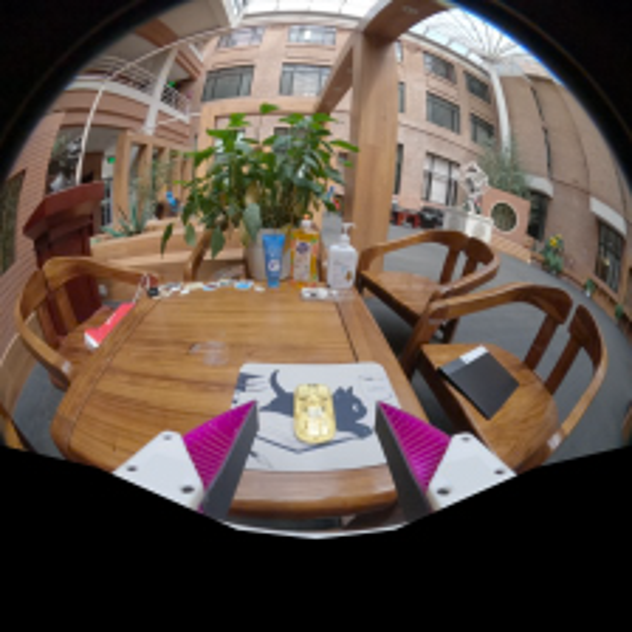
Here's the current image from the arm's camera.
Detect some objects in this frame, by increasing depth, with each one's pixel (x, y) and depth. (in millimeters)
- gray cat mouse pad: [356, 387], 397 mm
- black folder: [478, 373], 650 mm
- yellow bottle: [306, 241], 680 mm
- blue tube: [272, 244], 691 mm
- white pump bottle: [342, 260], 722 mm
- wooden chair: [407, 297], 1143 mm
- wooden chair: [232, 252], 1751 mm
- green potted plant: [145, 190], 4286 mm
- white sculpture: [472, 179], 4435 mm

